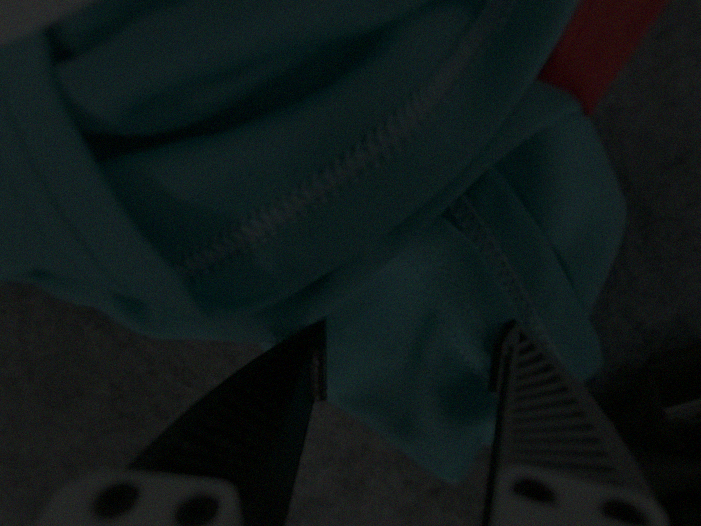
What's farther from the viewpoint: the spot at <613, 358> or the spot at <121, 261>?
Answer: the spot at <613, 358>
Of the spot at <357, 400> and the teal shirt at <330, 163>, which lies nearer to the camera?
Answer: the teal shirt at <330, 163>
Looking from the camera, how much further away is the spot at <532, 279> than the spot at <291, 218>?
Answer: approximately 2.7cm
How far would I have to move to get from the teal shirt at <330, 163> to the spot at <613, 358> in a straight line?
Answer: approximately 11.1cm
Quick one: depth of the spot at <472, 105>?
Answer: approximately 9.2cm
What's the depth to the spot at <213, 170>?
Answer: approximately 8.7cm
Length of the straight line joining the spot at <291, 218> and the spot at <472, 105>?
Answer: approximately 3.9cm
